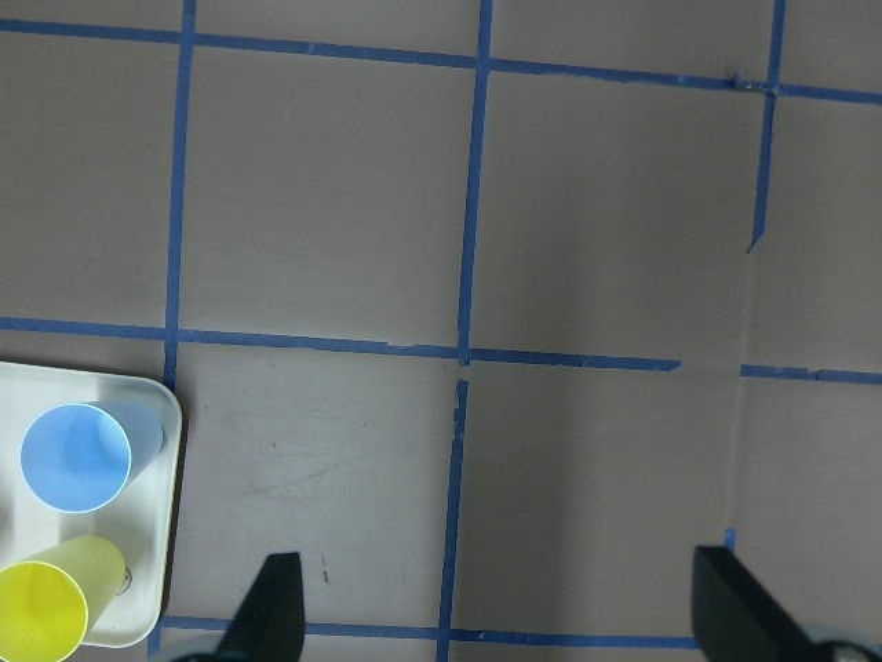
<question>What's the approach-axis offset to the IKEA cup at (84, 451) from the fingertips?
1) 156 mm
2) 79 mm
3) 307 mm</question>
<answer>3</answer>
<question>How far do I shift left or right to line up with the IKEA cup at (84, 451)?
1) right 279 mm
2) left 279 mm</question>
<answer>2</answer>
